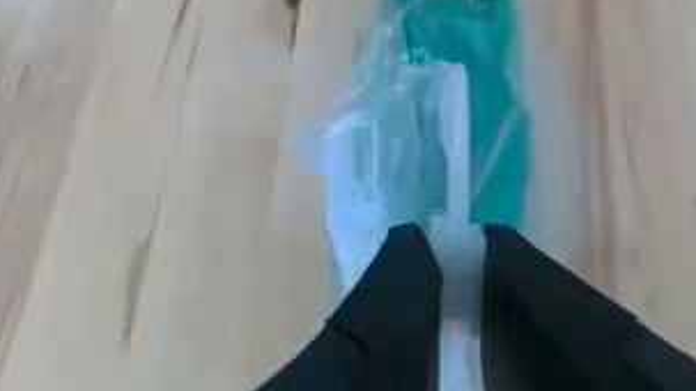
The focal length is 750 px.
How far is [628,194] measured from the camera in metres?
0.261

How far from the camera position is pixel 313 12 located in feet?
1.051

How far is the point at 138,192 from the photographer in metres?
0.294

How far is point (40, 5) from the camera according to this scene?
347 millimetres

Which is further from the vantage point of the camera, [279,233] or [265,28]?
[265,28]

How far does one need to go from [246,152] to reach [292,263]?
0.169ft

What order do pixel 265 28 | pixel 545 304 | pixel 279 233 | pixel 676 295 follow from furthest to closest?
pixel 265 28 → pixel 279 233 → pixel 676 295 → pixel 545 304

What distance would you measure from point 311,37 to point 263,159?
60mm

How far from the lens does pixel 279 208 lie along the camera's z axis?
28.1cm

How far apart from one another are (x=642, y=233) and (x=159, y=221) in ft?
0.576

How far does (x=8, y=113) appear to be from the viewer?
1.055 feet

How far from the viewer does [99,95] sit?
31.8 centimetres

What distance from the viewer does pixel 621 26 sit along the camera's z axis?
29.2 centimetres

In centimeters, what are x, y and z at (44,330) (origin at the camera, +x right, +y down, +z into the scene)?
(-10.7, 4.7, 27.4)

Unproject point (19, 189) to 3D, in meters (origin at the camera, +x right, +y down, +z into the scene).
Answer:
(-0.130, -0.003, 0.303)

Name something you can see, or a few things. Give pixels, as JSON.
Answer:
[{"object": "wrapper", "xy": [437, 194]}, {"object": "bandage", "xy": [455, 33]}]

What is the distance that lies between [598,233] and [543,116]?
0.051 m
